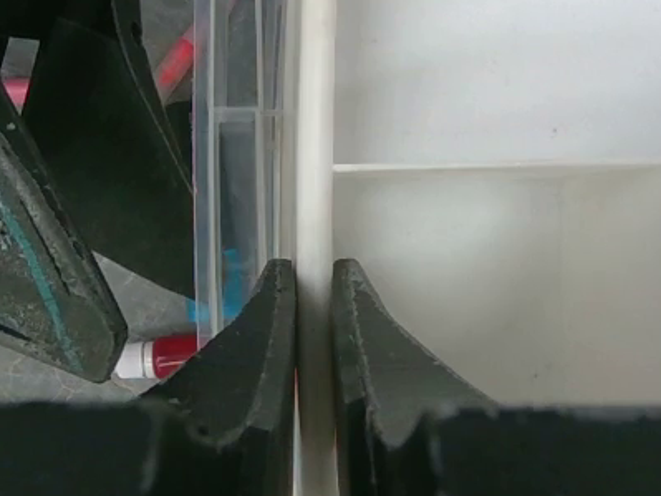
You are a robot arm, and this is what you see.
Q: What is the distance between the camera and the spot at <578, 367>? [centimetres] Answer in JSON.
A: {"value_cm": 19.6}
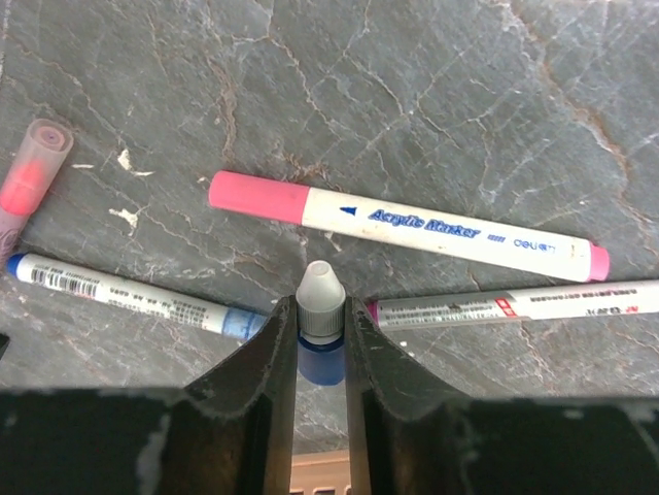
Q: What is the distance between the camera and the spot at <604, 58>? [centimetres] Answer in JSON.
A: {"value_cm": 10.4}
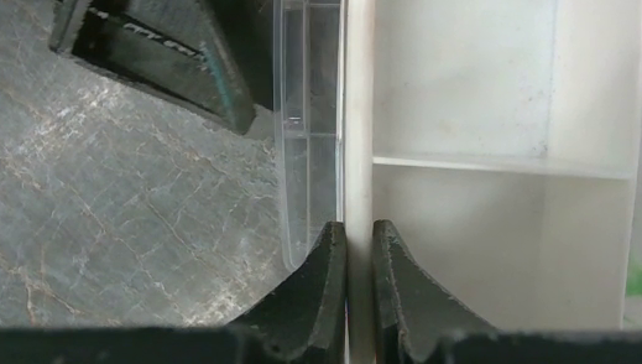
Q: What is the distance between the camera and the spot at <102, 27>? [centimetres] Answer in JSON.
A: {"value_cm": 23.8}
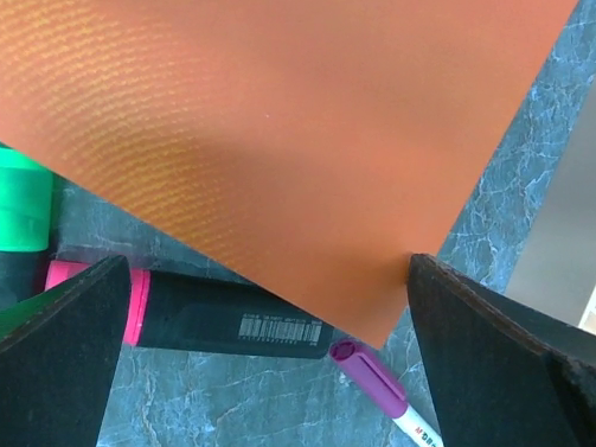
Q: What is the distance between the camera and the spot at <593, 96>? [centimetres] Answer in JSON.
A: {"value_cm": 22.7}
